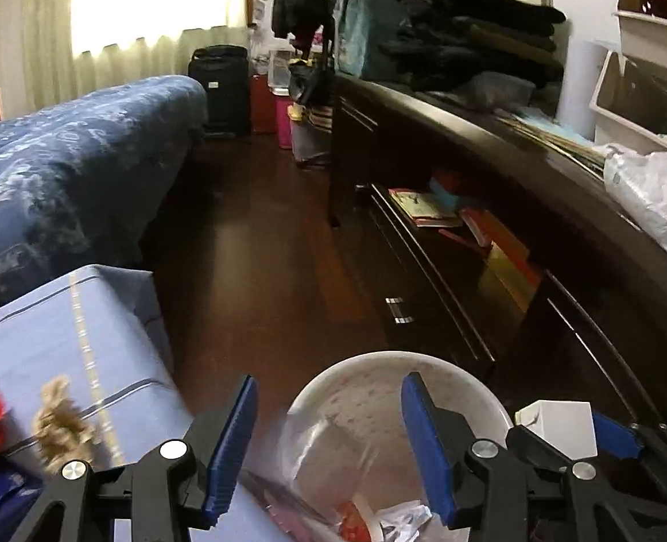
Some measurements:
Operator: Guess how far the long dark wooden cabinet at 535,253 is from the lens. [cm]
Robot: 34.9
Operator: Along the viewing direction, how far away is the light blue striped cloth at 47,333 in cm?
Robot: 23.5
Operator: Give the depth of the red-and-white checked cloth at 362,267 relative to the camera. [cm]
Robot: can't see any red-and-white checked cloth
